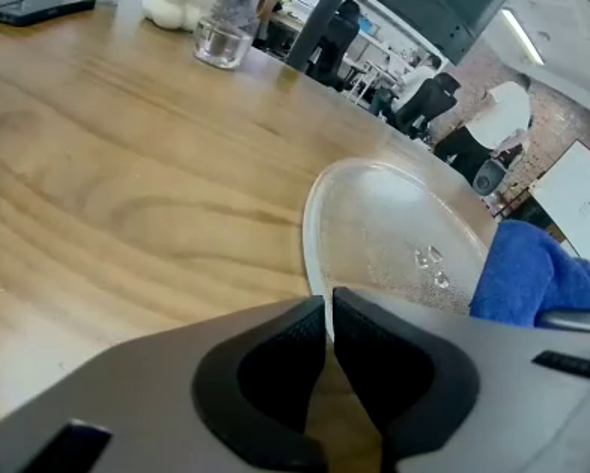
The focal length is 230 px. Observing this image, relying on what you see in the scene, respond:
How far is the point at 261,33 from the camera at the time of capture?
49.25 inches

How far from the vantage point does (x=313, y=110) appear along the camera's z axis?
0.277 m

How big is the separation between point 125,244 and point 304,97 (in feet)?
0.996

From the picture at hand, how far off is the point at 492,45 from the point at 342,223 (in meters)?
4.386

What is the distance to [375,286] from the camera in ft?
0.499

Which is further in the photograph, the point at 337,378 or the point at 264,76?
the point at 264,76

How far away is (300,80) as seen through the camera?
13.10 inches

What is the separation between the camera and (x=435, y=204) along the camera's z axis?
0.257 metres

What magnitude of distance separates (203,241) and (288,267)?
0.047 meters

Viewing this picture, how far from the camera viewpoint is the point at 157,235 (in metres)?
0.105

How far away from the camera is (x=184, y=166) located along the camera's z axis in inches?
5.23

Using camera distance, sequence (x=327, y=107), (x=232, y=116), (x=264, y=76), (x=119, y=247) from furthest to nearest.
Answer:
(x=327, y=107) > (x=264, y=76) > (x=232, y=116) > (x=119, y=247)

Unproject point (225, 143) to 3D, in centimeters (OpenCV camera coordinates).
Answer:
(-5.5, -6.8, 16.0)

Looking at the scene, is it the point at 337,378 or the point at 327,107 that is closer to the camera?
the point at 337,378

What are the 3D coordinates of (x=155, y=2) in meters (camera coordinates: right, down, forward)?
(-0.215, -0.307, 0.189)

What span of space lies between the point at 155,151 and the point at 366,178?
187mm

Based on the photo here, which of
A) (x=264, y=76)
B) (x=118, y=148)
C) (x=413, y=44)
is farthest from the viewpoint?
(x=413, y=44)

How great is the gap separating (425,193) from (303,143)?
17.2cm

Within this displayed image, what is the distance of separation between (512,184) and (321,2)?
3792mm

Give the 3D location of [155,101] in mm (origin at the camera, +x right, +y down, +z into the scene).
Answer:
(-116, -100, 148)

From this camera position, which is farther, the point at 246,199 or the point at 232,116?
the point at 232,116

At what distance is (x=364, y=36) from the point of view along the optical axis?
1.984 meters

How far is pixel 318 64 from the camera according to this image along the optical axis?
1566 mm
